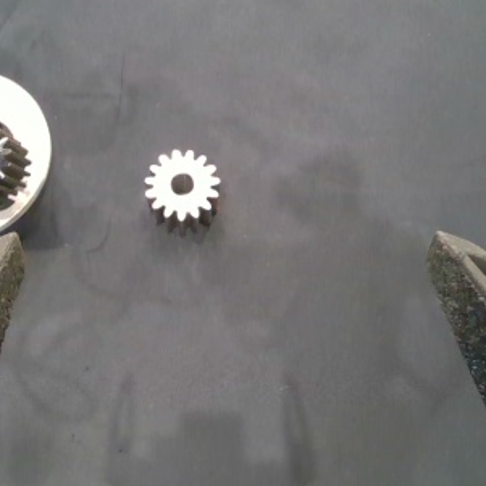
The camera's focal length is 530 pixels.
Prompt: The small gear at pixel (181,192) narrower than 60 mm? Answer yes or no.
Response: yes

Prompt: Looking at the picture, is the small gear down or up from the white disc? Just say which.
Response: down

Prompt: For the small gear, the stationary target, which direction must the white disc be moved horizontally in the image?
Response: right

